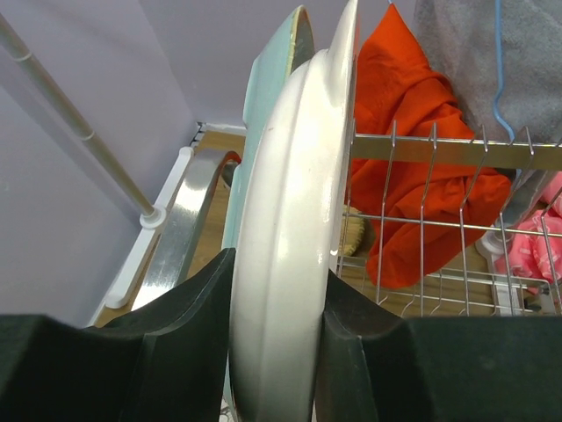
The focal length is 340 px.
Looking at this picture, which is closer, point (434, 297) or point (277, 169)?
point (277, 169)

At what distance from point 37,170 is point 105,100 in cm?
17.1

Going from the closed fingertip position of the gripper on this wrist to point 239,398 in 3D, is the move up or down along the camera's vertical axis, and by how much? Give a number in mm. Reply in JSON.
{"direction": "down", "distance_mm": 35}

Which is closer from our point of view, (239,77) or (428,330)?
(428,330)

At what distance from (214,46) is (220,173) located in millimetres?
545

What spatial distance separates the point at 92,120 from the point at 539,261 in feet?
2.479

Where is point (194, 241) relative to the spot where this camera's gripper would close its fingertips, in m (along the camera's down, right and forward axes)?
(-0.004, -0.045, 0.049)

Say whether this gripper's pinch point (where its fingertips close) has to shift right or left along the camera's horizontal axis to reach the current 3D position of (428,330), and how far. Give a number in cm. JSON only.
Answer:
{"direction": "right", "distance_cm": 2.0}

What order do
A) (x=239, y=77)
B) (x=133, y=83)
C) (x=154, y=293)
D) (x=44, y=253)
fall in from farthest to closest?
(x=239, y=77)
(x=133, y=83)
(x=44, y=253)
(x=154, y=293)

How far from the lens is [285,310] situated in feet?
0.306

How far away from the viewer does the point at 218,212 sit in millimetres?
707

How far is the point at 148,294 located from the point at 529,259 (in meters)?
0.579

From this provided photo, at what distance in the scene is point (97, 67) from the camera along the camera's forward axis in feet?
1.855

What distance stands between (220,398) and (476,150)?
249 mm

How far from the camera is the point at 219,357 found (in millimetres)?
110

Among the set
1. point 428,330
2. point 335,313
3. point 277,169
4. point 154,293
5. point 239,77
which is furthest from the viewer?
point 239,77

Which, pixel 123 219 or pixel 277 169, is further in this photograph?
pixel 123 219

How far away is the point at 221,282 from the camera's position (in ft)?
0.367

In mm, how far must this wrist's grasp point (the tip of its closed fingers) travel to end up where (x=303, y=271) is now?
56

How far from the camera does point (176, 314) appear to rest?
81 mm

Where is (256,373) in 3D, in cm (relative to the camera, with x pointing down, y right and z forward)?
(4.4, -0.7, 9.6)

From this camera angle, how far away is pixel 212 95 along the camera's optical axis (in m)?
0.783

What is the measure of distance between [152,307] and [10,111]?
0.518 meters

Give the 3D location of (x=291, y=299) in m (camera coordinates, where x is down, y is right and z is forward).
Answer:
(0.023, 0.002, 0.094)

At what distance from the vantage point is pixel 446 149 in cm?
26.5

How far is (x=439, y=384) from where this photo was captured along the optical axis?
3.0 centimetres

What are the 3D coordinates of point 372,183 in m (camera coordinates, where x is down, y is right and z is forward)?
(-0.040, 0.112, 0.430)
